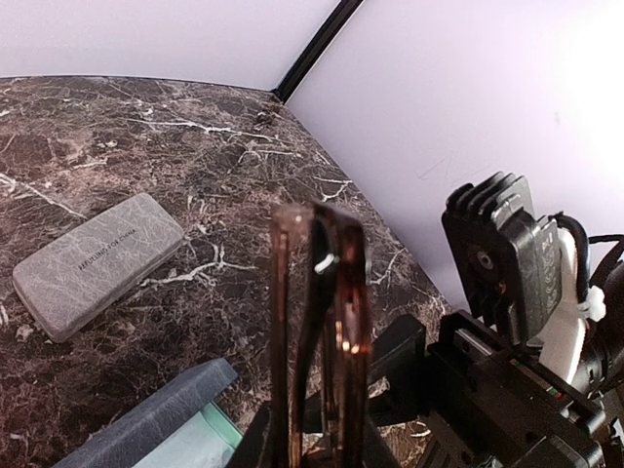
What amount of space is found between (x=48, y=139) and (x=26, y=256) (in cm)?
16.3

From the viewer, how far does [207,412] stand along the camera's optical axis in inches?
9.40

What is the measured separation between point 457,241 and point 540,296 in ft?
0.116

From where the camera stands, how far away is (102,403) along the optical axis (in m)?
0.200

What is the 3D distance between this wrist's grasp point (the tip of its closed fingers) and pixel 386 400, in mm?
97

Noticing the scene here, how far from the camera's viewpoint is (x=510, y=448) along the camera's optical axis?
100 millimetres

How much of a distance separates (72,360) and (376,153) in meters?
0.677

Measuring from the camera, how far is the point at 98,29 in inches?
14.82

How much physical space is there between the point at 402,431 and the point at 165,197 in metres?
0.396

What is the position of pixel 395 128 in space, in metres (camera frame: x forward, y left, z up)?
(0.679, -0.198, 0.231)

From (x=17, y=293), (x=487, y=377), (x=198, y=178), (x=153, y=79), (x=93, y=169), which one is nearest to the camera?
(x=487, y=377)

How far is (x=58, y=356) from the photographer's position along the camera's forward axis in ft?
0.653

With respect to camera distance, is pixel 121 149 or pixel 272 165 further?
pixel 272 165

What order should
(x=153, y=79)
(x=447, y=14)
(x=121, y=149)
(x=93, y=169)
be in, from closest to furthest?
(x=93, y=169), (x=121, y=149), (x=153, y=79), (x=447, y=14)

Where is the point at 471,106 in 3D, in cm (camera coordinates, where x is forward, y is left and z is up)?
(57.0, -33.1, 25.3)

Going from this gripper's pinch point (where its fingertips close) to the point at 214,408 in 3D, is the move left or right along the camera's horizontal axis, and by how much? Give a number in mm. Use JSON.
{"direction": "left", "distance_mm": 74}

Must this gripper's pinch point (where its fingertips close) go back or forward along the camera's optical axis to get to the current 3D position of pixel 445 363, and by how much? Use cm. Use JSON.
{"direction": "forward", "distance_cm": 5.8}

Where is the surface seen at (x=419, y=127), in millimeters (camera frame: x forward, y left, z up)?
(646, -242, 225)

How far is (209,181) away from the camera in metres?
0.427

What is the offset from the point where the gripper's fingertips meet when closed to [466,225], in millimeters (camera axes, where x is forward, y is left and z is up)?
(5, -49, 57)

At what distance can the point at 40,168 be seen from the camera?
279mm

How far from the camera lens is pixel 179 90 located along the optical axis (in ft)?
1.733

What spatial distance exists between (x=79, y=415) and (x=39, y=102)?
38.4cm

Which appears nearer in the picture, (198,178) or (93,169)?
(93,169)

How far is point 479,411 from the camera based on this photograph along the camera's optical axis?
0.407 feet

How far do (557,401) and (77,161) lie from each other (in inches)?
17.56

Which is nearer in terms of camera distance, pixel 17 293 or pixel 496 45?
pixel 17 293
